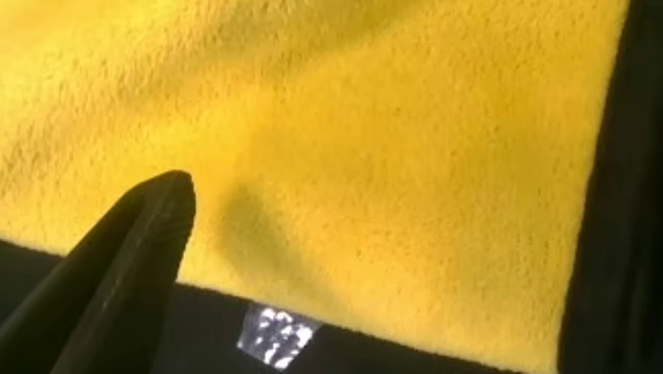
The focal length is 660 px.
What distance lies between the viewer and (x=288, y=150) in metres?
0.134

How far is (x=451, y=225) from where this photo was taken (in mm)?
127

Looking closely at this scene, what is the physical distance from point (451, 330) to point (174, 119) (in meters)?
0.070

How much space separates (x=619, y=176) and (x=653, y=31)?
1.05 inches

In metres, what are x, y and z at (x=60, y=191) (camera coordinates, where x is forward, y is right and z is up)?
(0.148, -0.058, -0.001)

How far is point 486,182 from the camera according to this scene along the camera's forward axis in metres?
0.125

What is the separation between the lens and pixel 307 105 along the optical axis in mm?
133

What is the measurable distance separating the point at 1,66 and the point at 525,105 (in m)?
0.108

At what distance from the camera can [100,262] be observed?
9.5 cm

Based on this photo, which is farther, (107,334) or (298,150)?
(298,150)

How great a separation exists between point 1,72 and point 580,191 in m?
0.120

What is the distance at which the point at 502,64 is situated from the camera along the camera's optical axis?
12.0 centimetres

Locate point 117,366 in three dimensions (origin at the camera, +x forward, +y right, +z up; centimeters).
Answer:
(8.7, -2.8, -2.4)

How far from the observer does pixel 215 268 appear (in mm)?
140

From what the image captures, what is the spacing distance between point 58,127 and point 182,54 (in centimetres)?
3.3

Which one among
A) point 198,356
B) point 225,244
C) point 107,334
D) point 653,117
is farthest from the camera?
point 198,356

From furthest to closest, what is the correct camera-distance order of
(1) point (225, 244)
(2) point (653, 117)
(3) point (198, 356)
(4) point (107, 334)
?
(3) point (198, 356) > (1) point (225, 244) > (2) point (653, 117) > (4) point (107, 334)

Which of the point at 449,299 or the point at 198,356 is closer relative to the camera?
the point at 449,299

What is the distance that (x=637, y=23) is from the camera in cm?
11.3

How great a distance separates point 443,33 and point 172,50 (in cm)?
5.1

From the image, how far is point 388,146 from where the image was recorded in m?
0.129

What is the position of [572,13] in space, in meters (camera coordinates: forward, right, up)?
(0.114, 0.042, 0.030)
